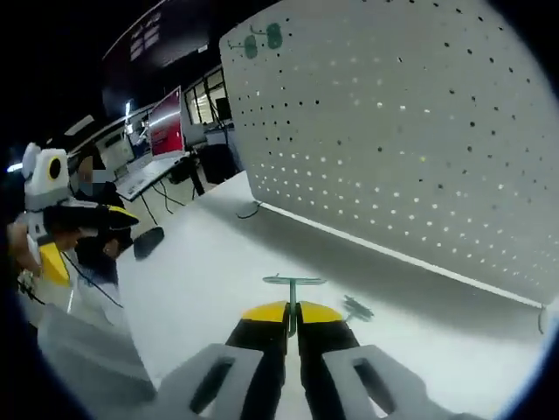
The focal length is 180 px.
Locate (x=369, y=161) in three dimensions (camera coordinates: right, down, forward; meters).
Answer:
(0.094, -0.063, 0.198)

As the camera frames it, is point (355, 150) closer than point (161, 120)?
Yes

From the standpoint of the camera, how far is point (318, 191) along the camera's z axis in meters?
0.279

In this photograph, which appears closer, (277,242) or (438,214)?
(438,214)

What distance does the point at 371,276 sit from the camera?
8.91 inches

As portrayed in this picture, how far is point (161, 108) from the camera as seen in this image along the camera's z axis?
1.645ft

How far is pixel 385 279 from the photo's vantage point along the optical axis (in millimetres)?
216

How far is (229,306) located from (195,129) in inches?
181.72

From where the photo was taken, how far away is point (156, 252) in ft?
1.075

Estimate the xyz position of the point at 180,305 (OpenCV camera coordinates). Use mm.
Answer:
(-168, 139, 221)

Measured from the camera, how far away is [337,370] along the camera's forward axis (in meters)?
0.044

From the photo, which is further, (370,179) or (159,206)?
(159,206)

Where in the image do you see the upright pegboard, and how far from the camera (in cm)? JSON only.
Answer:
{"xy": [419, 149], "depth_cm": 14.9}

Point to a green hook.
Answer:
(293, 287)

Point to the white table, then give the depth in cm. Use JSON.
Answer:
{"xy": [201, 271], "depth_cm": 27.5}

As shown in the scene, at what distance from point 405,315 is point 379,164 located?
0.186 metres

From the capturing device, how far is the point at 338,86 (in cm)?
16.6

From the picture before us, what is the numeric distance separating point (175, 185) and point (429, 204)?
3612mm

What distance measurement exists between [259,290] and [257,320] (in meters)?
0.170

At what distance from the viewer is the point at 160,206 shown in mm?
2369
